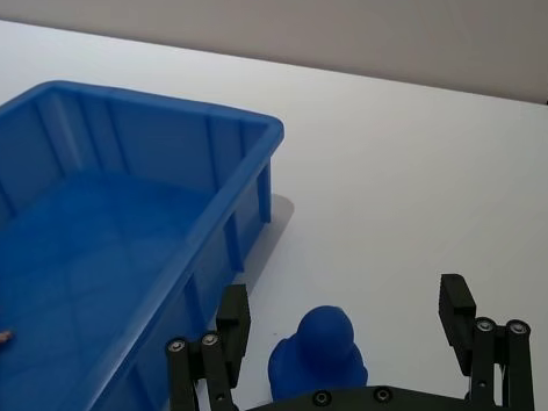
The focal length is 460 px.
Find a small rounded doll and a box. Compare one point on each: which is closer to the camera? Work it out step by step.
Small rounded doll: at (318, 343), depth ≈ 21.0 cm
Box: at (160, 107), depth ≈ 30.0 cm
Depths: 21.0 < 30.0
Answer: small rounded doll
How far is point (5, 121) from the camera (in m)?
0.28
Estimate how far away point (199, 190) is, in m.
0.34
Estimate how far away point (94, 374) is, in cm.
15.8
